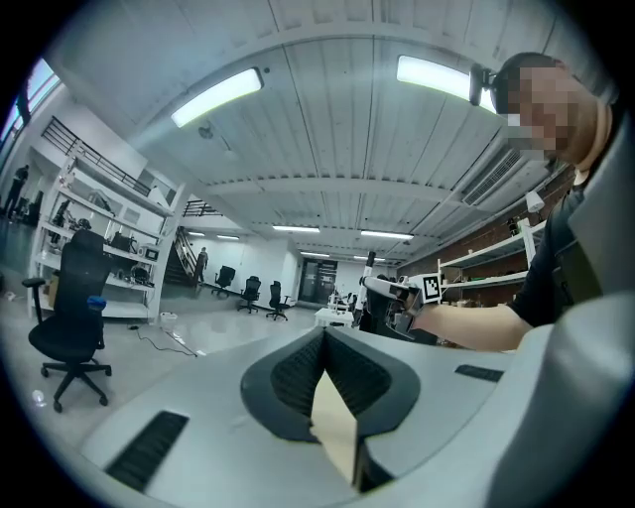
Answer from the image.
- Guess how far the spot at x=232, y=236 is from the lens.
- 476 cm.
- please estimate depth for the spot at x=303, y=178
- 232 cm.
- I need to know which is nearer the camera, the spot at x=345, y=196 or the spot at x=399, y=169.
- The spot at x=399, y=169.
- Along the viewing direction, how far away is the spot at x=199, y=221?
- 468 cm.
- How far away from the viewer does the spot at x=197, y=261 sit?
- 452 cm.
